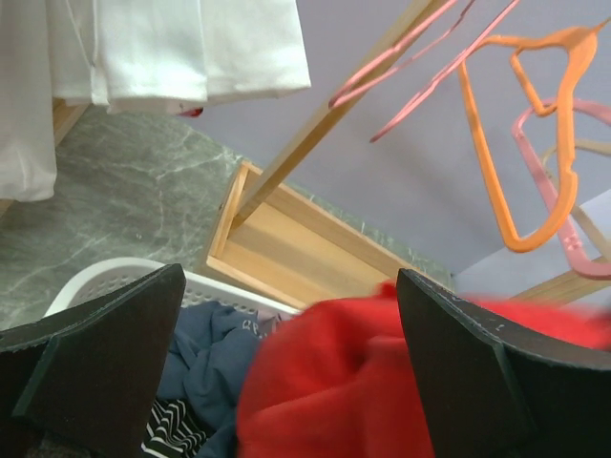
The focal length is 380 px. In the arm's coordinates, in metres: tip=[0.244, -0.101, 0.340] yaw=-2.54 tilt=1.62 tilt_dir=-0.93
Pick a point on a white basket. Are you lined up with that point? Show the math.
White basket: at (102, 277)
Where the gripper would land if lowered vertically: (76, 442)
Offset right in the image ~ -0.045 m, after correcting for the viewing angle (in raw pixels, the point is right of the landing spot)
Offset up in the image ~ 0.122 m
Image right, in the arm's axes = (cos(yaw), sin(yaw)) = (cos(-2.54), sin(-2.54)) = (-0.824, -0.566)
Image up, in the arm's axes = (-sin(yaw), cos(yaw)) = (0.566, -0.824)
Move = offset right * image right + offset up * image up = -0.045 * (-0.824, -0.566) + 0.122 * (0.566, -0.824) = (0.106, -0.075) m
Goal = tip + move = (0.244, -0.101) + (0.106, -0.075) = (0.350, -0.176) m
Length of the move = sqrt(0.106**2 + (-0.075)**2) = 0.130 m
Lined up (within 0.02 m)? 0.130 >= 0.02, so no
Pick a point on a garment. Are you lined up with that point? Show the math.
Garment: at (215, 343)
Where the gripper would land if lowered vertically: (76, 442)
Offset right in the image ~ 0.063 m
Offset up in the image ~ 0.070 m
Image right, in the arm's axes = (cos(yaw), sin(yaw)) = (cos(-2.54), sin(-2.54)) = (-0.824, -0.566)
Image up, in the arm's axes = (-sin(yaw), cos(yaw)) = (0.566, -0.824)
Move = offset right * image right + offset up * image up = 0.063 * (-0.824, -0.566) + 0.070 * (0.566, -0.824) = (-0.012, -0.093) m
Goal = tip + move = (0.244, -0.101) + (-0.012, -0.093) = (0.232, -0.194) m
Length of the move = sqrt((-0.012)**2 + (-0.093)**2) = 0.094 m
Lined up (within 0.02 m)? 0.094 >= 0.02, so no
